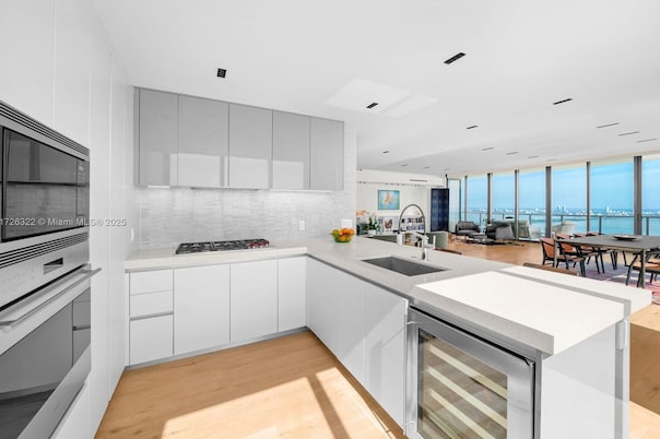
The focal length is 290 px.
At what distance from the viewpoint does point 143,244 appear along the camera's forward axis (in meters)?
2.76

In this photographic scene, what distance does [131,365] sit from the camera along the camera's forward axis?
2.28 meters

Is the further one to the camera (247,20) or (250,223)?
(250,223)

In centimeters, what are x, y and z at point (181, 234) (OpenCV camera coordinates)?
(-147, 15, 293)

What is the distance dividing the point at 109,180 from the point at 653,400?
3895mm

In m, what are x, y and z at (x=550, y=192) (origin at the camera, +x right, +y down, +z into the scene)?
(7.01, -0.85, 9.12)

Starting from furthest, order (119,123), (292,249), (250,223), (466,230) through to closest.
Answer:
(466,230)
(250,223)
(292,249)
(119,123)

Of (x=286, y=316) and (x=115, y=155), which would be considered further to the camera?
(x=286, y=316)

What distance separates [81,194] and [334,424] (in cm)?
180

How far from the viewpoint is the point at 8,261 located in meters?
0.80

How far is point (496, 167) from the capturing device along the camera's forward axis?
9.29m

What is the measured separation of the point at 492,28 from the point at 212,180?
98.4 inches

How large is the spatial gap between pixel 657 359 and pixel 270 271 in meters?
3.46

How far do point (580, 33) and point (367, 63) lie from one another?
1390mm

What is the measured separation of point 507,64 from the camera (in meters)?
2.28

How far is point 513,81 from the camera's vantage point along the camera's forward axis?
8.52ft

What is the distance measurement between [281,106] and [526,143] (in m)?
4.91

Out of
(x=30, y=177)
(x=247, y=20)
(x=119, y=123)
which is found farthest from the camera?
(x=119, y=123)

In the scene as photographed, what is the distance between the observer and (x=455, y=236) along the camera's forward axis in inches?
454

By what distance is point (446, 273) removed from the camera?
1.67 metres

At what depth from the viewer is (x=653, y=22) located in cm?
179

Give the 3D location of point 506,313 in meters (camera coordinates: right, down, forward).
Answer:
(0.63, 0.34, 1.02)

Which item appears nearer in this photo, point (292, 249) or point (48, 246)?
point (48, 246)
